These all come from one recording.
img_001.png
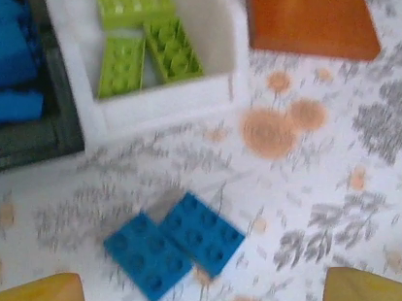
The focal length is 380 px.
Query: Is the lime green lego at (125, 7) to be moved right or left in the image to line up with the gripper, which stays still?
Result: right
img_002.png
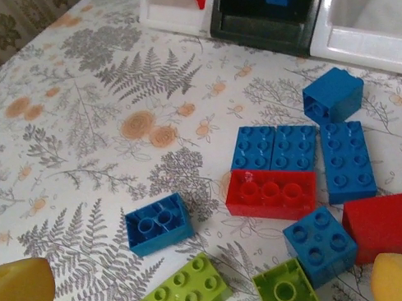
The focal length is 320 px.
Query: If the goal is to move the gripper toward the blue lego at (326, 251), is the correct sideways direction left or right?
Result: right
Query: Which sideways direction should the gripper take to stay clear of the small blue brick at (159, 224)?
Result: right
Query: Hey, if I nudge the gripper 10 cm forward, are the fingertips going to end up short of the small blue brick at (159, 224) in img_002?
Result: yep
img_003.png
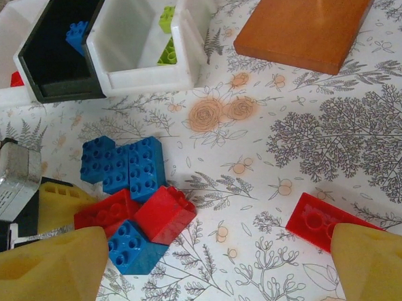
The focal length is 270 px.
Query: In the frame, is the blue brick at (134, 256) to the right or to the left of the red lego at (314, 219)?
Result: left
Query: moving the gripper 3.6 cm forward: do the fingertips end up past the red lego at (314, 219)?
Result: nope
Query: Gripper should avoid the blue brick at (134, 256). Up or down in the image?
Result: up
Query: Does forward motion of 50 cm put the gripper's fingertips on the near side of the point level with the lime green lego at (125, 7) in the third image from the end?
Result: nope
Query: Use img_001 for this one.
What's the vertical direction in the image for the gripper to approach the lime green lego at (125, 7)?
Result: up
